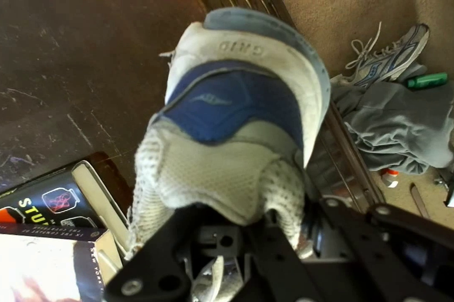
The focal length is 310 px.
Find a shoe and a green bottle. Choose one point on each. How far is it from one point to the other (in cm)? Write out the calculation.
Shoe: at (381, 65), depth ~ 81.9 cm
Green bottle: at (427, 81), depth ~ 85.0 cm
Gap in the image plane ~ 14.7 cm
Depth gap = 85.0 - 81.9 = 3.1 cm
Total distance = sqrt(gap in the image plane**2 + depth gap**2) = sqrt(14.7**2 + 3.1**2) = 15.0 cm
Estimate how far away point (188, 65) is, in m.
0.148
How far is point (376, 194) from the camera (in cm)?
91.4
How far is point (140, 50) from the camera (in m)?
0.248
